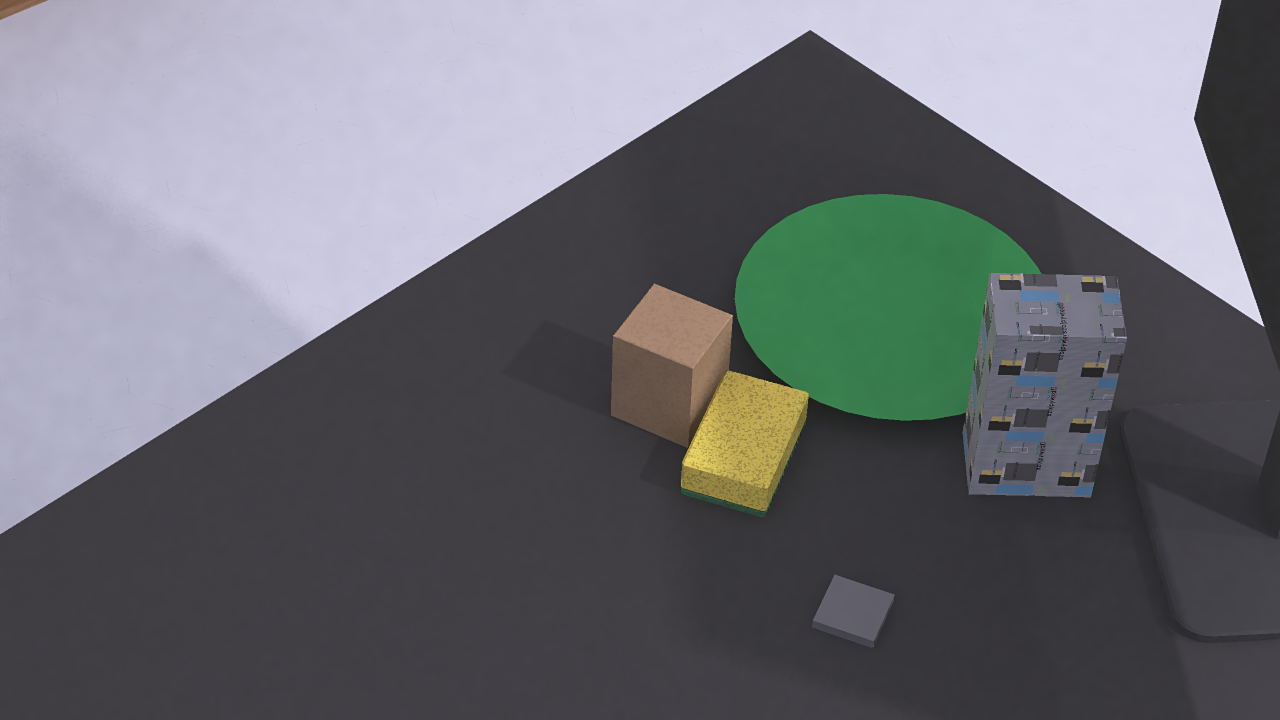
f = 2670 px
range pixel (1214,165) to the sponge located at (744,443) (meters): 0.42
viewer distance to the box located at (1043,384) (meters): 1.88
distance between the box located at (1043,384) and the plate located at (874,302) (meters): 0.25
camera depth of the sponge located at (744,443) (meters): 1.95
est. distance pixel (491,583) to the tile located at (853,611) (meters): 0.26
